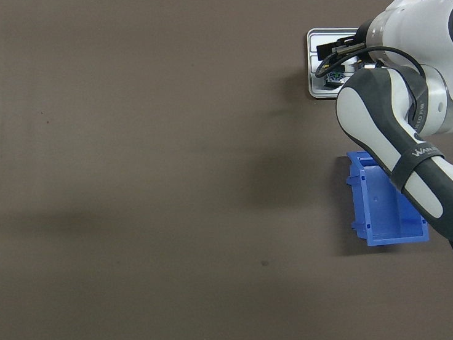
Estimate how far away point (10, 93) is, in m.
0.857
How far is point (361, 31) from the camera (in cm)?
66.7
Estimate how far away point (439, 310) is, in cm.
83.4
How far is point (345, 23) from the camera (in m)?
0.884
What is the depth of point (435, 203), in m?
0.446
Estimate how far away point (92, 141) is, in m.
0.854
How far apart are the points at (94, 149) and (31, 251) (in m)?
0.238
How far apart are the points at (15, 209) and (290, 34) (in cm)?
66.7
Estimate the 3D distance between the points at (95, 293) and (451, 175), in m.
0.652
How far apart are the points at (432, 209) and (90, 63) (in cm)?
68.4
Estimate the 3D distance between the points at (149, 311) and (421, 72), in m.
0.623
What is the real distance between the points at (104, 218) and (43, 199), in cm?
12.9
